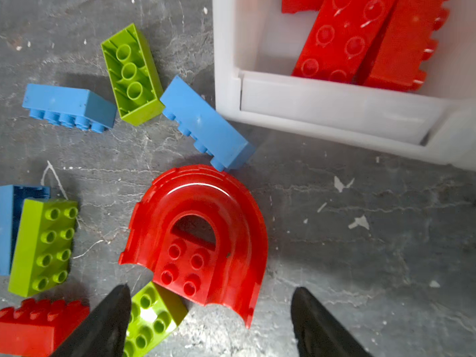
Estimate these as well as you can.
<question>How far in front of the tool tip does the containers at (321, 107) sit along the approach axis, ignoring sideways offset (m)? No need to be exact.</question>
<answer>0.05</answer>
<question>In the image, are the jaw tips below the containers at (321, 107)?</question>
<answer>yes</answer>
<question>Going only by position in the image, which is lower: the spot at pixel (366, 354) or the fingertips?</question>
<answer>the spot at pixel (366, 354)</answer>
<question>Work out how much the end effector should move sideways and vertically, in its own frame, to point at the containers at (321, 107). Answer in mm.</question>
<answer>56 to the right, 63 up</answer>
